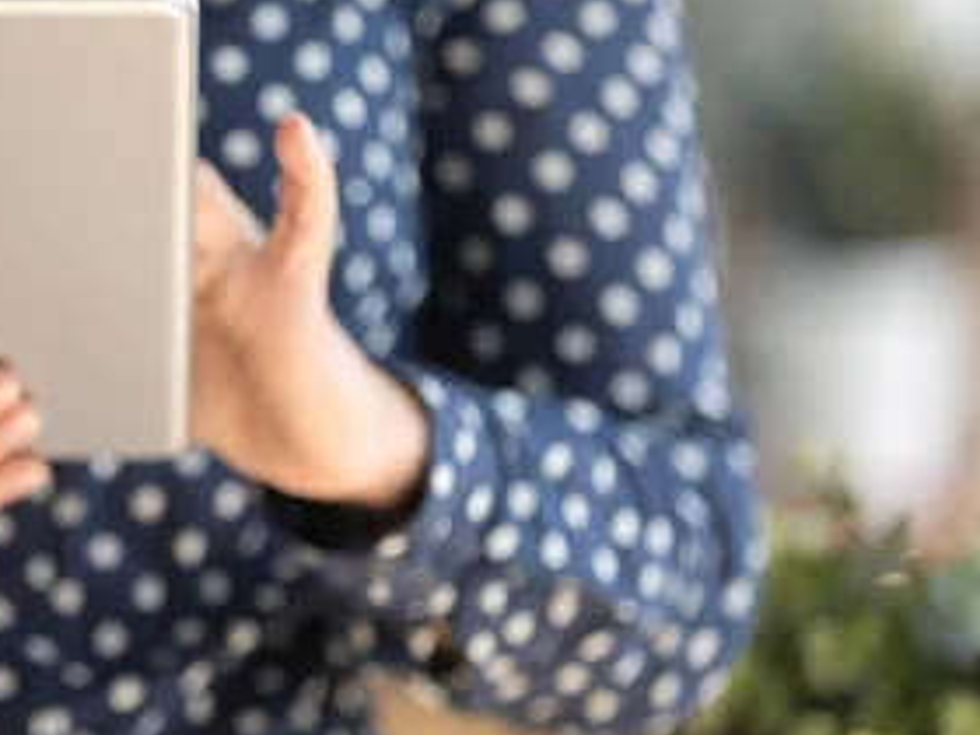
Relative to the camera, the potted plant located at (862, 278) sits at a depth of 285 cm.
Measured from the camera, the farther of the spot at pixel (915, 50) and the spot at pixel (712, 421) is the spot at pixel (915, 50).
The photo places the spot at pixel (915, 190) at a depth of 285 cm.
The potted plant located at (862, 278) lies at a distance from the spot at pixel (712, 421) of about 130 cm.
